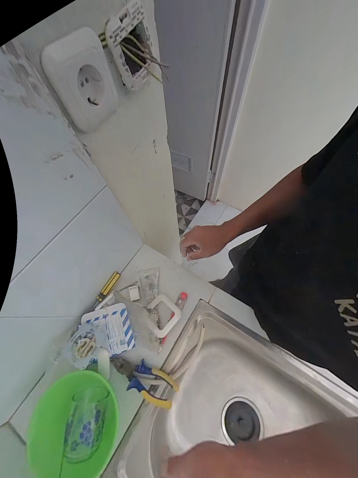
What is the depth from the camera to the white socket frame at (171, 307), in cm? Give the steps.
Edges: (173, 303), (149, 329)
True size across the line of sight: about 8.9 cm
Apparent size = sqrt((173 - 149)^2 + (329 - 303)^2) = 35 px
Focal length: about 170 px
Distance = focal length * true size / apparent size = 170 * 8.9 / 35 = 43.2 cm
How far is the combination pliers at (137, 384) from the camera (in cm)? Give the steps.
Edges: (113, 356), (176, 391)
True size across the line of sight: about 16.1 cm
Apparent size = sqrt((176 - 113)^2 + (391 - 356)^2) = 72 px
Distance = focal length * true size / apparent size = 170 * 16.1 / 72 = 38.0 cm
